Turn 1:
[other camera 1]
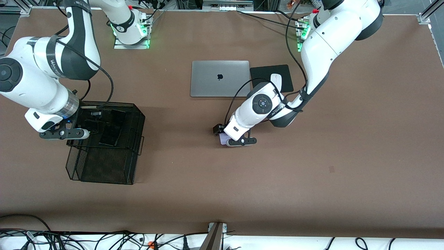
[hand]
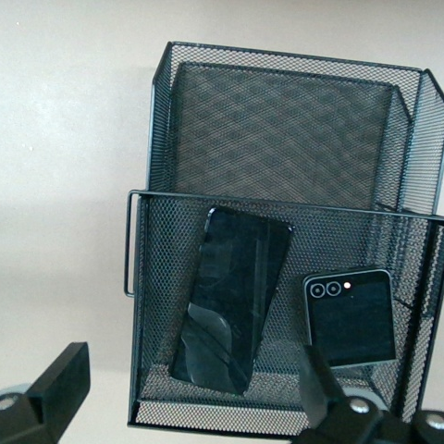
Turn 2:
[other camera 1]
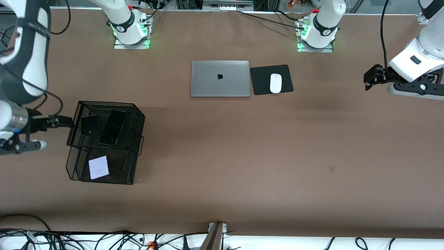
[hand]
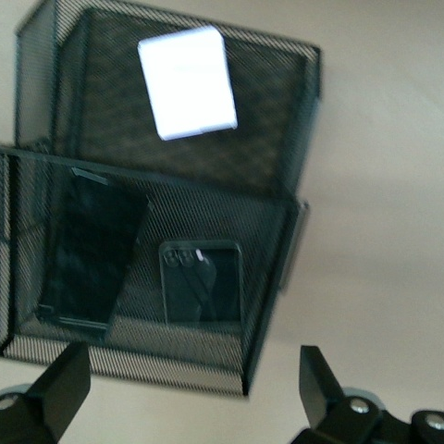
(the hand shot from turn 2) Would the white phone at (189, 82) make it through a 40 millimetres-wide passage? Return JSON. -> {"value": false}
